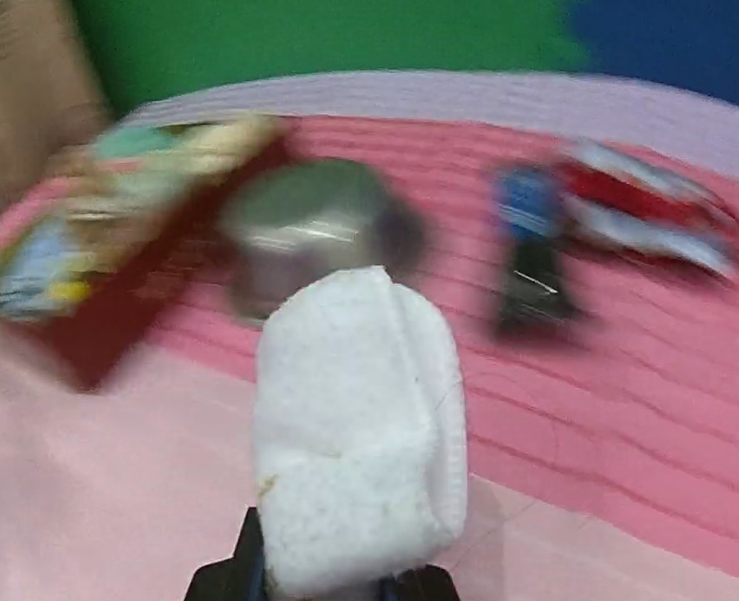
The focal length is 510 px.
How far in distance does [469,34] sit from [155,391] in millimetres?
469

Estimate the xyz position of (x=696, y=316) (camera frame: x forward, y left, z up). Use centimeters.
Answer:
(20.5, -15.7, -0.1)

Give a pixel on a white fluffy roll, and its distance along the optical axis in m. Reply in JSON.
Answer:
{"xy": [362, 429], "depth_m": 0.097}

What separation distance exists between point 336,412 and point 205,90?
28.01 inches

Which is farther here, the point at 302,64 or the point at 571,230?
the point at 302,64

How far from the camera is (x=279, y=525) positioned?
8.9 centimetres

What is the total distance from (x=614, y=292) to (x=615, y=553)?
12.9cm

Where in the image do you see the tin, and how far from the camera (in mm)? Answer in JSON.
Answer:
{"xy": [133, 257], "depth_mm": 254}

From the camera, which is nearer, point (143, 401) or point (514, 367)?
point (514, 367)

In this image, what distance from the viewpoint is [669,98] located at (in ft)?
1.251

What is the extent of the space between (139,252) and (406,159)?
20.2cm

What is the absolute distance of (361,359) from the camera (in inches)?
4.21

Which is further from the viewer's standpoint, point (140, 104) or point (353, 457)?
point (140, 104)

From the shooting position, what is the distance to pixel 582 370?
0.197 meters

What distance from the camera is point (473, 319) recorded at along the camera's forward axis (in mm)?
230

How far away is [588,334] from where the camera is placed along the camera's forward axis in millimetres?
210

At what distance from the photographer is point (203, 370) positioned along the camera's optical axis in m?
0.238

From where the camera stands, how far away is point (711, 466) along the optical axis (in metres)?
0.152

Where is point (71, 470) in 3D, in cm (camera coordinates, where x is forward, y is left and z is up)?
(20.4, 14.4, -7.8)
